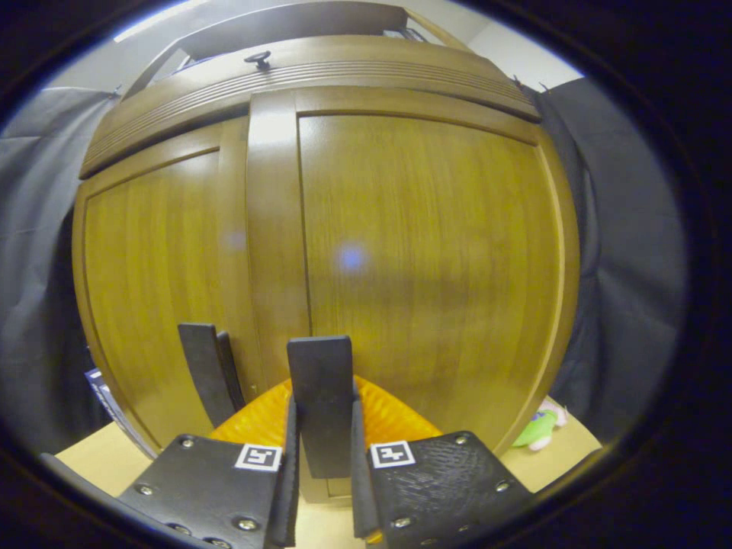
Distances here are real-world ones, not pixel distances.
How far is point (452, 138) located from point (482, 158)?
28 mm

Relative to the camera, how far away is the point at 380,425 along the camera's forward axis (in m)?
0.088

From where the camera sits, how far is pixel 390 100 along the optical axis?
0.470ft

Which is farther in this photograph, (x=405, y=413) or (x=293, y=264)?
(x=293, y=264)

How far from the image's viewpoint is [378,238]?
156mm

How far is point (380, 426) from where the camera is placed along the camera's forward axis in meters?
0.087

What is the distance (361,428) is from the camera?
0.081 metres

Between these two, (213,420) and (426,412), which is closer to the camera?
(213,420)

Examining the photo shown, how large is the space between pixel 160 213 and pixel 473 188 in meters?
0.245

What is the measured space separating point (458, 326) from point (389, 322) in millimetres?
54

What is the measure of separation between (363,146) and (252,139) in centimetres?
7.7

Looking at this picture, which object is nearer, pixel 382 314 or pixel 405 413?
pixel 405 413

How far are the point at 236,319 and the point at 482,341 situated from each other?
187 mm

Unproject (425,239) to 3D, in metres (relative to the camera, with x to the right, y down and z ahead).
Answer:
(0.041, -0.027, 0.160)

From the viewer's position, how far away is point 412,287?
162mm

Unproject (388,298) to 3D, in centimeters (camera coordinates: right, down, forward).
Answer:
(1.5, 1.8, 16.1)

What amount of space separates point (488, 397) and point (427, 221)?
0.609 ft

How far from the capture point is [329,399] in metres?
0.109

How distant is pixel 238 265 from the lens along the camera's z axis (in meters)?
0.150

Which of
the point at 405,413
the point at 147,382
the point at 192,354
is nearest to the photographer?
the point at 405,413

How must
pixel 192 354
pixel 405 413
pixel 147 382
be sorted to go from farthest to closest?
1. pixel 147 382
2. pixel 192 354
3. pixel 405 413

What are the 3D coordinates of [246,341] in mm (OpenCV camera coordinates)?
(-83, 54, 152)

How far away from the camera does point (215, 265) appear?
0.489 ft
